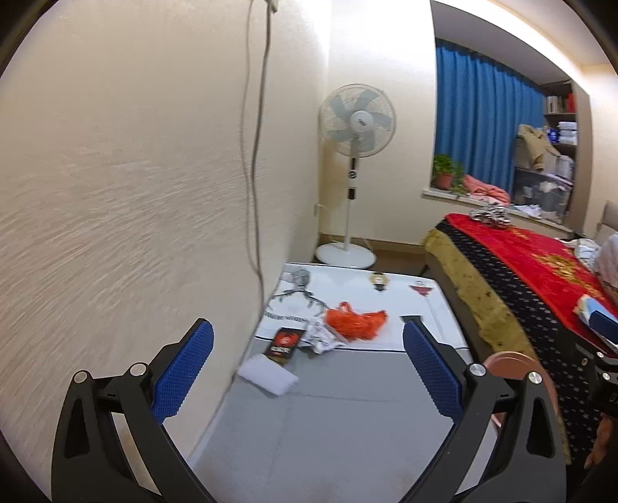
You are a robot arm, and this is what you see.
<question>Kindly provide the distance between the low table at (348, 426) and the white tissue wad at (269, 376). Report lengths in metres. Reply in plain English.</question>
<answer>Measured point to point, the low table at (348, 426) and the white tissue wad at (269, 376) are 0.154m apart.</answer>
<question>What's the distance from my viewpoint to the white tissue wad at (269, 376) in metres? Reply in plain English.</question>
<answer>The distance from the camera to the white tissue wad at (269, 376) is 0.354m.</answer>
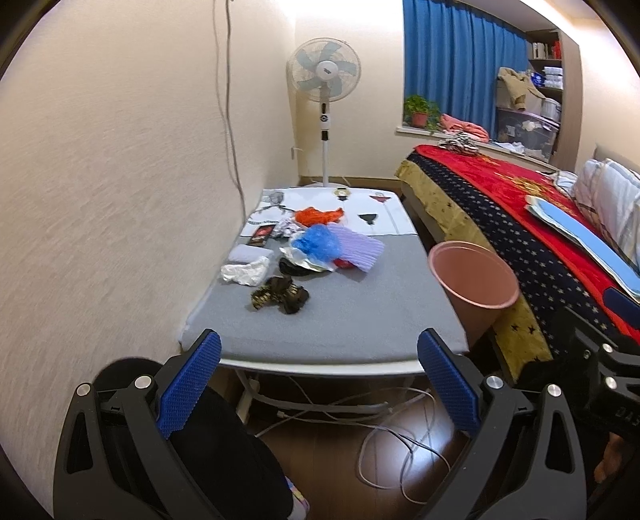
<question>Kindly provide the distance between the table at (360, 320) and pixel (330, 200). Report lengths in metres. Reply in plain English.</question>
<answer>Measured point to point, the table at (360, 320) and pixel (330, 200) are 0.508m apart.</answer>
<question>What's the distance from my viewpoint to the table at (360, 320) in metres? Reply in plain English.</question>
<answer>The distance from the camera to the table at (360, 320) is 0.399m.</answer>
